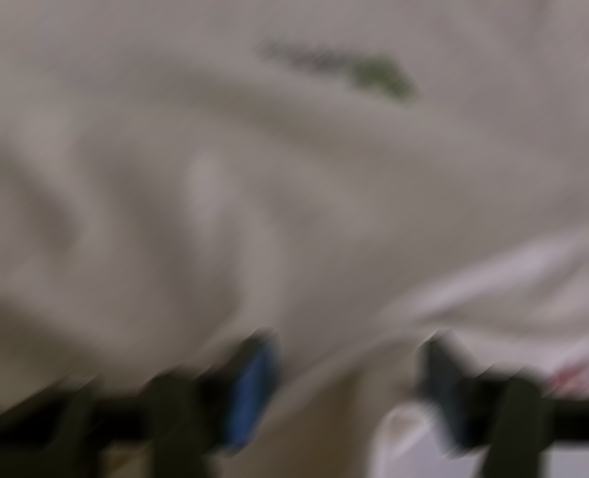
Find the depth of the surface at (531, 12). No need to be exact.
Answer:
approx. 28cm
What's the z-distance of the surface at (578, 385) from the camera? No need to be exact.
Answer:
approx. 17cm
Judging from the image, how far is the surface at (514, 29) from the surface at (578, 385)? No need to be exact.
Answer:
approx. 19cm
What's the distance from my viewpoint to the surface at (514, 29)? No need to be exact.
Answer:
approx. 26cm
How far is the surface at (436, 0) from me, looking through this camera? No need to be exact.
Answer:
approx. 26cm
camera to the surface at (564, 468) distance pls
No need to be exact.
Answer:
approx. 17cm
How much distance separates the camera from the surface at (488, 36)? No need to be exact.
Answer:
approx. 24cm
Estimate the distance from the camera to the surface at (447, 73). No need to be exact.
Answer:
approx. 23cm
